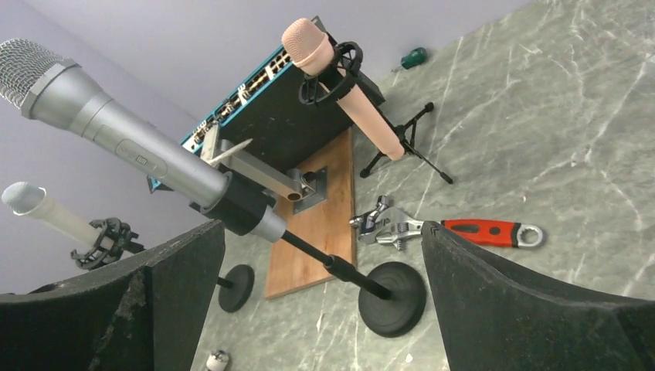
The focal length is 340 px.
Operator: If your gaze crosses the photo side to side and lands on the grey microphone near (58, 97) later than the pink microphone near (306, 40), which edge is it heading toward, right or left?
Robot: left
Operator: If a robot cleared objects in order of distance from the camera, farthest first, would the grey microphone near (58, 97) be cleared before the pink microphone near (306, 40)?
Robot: no
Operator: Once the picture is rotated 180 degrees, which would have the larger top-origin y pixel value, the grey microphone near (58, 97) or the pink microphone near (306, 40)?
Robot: the pink microphone
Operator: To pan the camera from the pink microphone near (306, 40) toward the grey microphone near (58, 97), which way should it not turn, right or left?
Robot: right
